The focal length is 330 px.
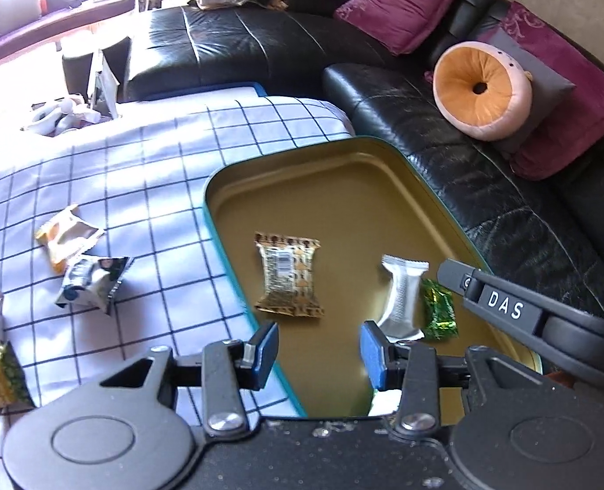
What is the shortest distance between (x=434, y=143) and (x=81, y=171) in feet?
2.75

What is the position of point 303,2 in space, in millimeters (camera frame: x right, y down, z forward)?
(-18, -1329, 1441)

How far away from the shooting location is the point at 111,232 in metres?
0.25

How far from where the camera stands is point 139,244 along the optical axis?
24.9 centimetres

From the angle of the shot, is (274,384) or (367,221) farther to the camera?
(367,221)

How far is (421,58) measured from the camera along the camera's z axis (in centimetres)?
128.4

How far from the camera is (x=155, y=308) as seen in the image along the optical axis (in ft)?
0.73

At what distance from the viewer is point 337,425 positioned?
60 mm

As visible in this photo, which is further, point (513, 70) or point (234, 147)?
point (513, 70)

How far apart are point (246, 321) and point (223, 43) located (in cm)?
116.7

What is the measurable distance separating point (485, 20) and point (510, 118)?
753 millimetres

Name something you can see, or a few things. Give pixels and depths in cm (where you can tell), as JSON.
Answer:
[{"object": "white-green packet", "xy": [383, 401]}, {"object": "table", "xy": [139, 157], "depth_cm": 29.5}, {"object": "gold metal tray", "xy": [359, 179], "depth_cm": 32.5}]

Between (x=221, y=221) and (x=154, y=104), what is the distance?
838 millimetres

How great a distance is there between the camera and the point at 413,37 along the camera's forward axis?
48.28 inches

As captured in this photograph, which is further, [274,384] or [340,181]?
[340,181]

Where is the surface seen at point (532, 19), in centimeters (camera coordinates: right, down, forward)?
(83.2, -85.0, 77.1)

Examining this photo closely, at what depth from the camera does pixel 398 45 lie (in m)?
1.26

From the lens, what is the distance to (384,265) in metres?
0.27
